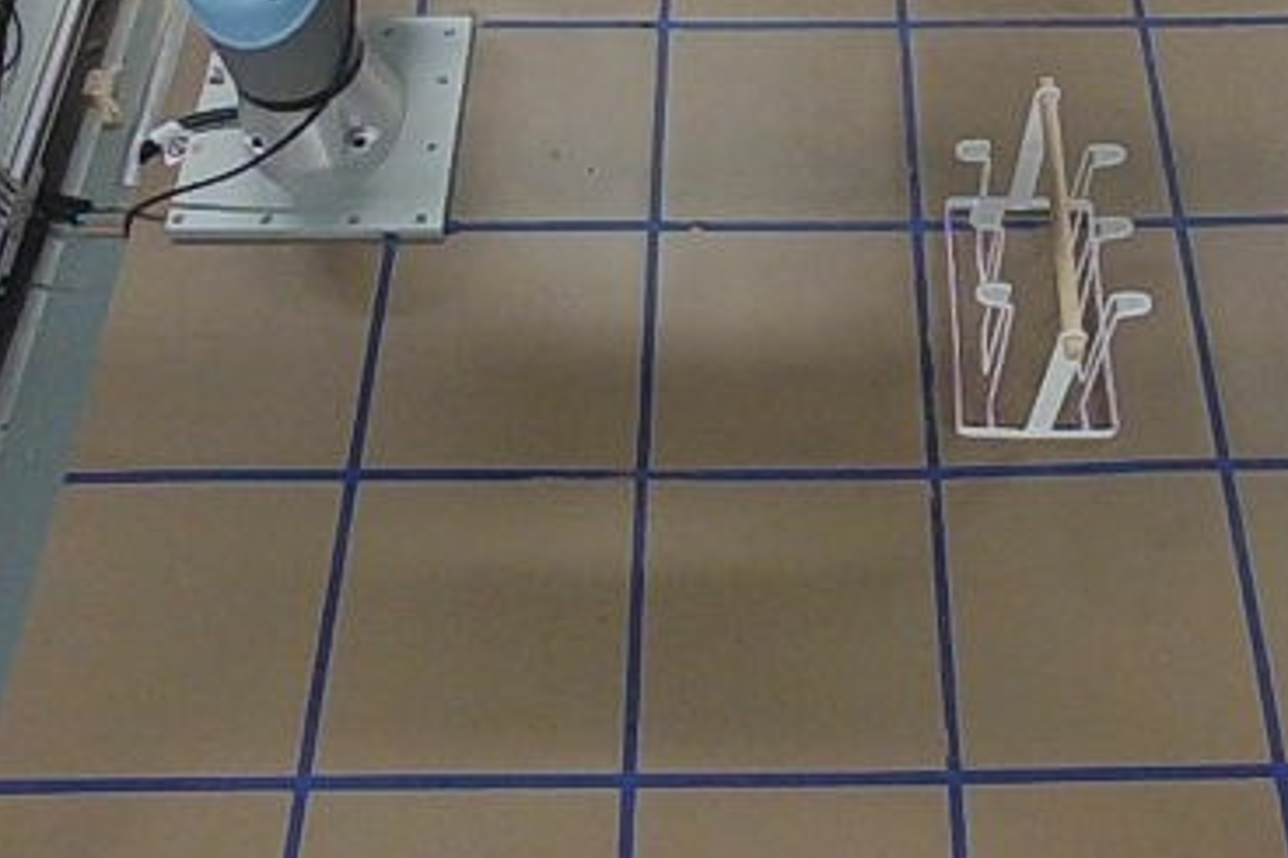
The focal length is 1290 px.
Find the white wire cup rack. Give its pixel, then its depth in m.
(1034, 327), 1.112 m
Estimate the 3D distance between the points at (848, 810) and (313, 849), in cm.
38.4
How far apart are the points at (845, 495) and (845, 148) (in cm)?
34.5
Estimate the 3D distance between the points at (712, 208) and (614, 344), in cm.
16.3
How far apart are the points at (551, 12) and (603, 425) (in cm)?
46.0
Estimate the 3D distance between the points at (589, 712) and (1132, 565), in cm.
43.6
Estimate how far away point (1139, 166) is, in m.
1.204
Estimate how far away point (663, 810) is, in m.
0.933
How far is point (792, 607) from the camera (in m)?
1.006
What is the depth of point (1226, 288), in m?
1.143
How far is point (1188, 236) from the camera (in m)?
1.167
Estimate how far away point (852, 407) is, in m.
1.088
